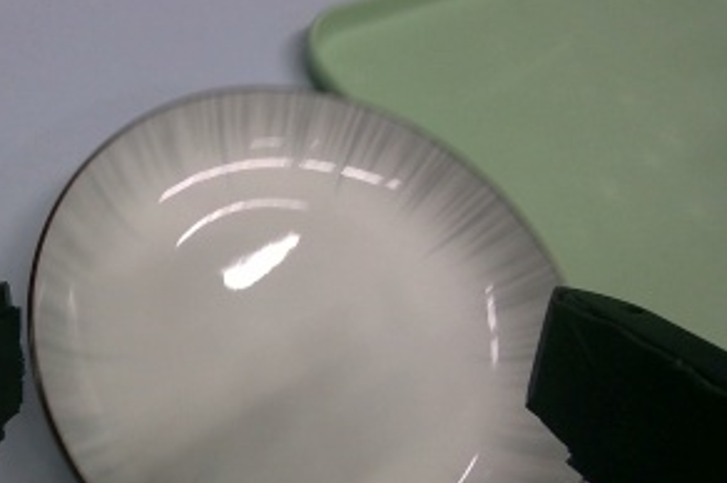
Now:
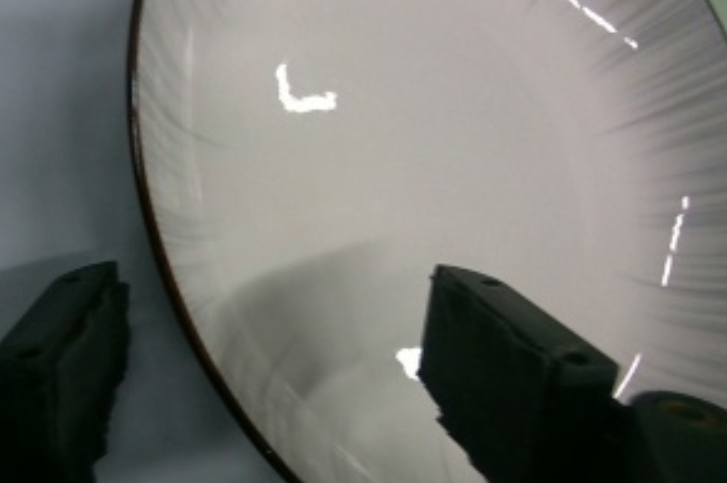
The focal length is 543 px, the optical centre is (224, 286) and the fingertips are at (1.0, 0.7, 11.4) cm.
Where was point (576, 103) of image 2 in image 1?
[399, 240]
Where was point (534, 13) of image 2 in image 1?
[344, 190]
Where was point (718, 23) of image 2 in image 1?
[465, 166]
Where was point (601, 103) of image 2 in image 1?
[419, 233]
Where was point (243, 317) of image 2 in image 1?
[143, 478]
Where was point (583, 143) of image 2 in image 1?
[414, 266]
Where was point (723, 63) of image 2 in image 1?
[481, 191]
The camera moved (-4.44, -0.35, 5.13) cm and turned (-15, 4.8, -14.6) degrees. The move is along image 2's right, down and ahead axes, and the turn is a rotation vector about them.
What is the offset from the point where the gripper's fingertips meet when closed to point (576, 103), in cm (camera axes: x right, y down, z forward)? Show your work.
Match in image 1: (399, 240)
Lens distortion: small
With the camera's turn undone = (399, 240) rotated by (15, -4.8, 14.6) degrees = (382, 137)
Parallax in x = 382 - 576 = -194 px
Pixels from centre = 382 - 224 = 158 px
Depth = (focal length · move right - pixels from centre · move ahead) / parallax = (543 · (-4.44) - 158 · 5.13) / (-194) = (-2410.92 - 810.54) / (-194) = -3221.46 / (-194) = 16.6 cm
Right of the camera ≈ 10.9 cm
Down from the camera ≈ -5.7 cm
Offset = (right, down, depth) - fingertips = (10.9, -5.7, 16.6) - (1.0, 0.7, 11.4) = (9.9, -6.4, 5.2) cm
Between the fingers? no
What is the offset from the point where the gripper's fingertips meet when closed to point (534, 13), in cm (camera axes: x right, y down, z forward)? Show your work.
Match in image 1: (344, 190)
Lens distortion: small
With the camera's turn undone = (344, 190) rotated by (15, -4.8, 14.6) degrees = (345, 68)
Parallax in x = 345 - 534 = -189 px
Pixels from centre = 345 - 224 = 121 px
Depth = (focal length · move right - pixels from centre · move ahead) / parallax = (543 · (-4.44) - 121 · 5.13) / (-189) = (-2410.92 - 620.73) / (-189) = -3031.65 / (-189) = 16.0 cm
Right of the camera ≈ 9.2 cm
Down from the camera ≈ -8.2 cm
Offset = (right, down, depth) - fingertips = (9.2, -8.2, 16.0) - (1.0, 0.7, 11.4) = (8.2, -8.9, 4.6) cm
Between the fingers? no
